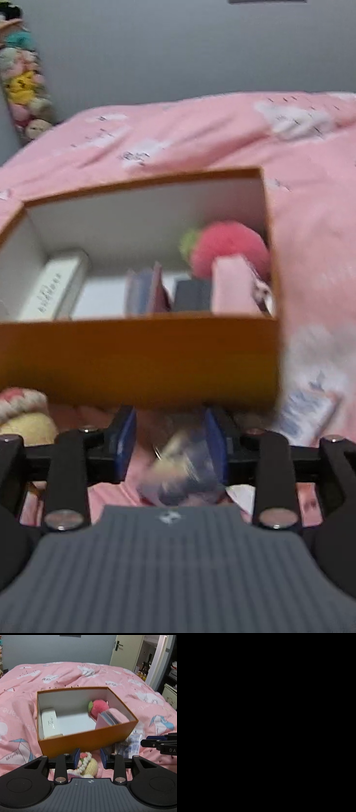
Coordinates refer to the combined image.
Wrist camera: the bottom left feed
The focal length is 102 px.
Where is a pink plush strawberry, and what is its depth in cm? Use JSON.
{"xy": [99, 708], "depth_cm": 41.4}
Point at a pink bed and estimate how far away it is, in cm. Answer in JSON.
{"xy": [15, 700], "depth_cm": 28.5}
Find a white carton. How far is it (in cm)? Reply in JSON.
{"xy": [49, 722], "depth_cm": 34.9}
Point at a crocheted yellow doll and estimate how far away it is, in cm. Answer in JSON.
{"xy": [89, 766], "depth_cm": 23.0}
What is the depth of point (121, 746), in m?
0.354
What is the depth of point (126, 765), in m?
0.093
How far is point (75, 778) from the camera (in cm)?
6.2
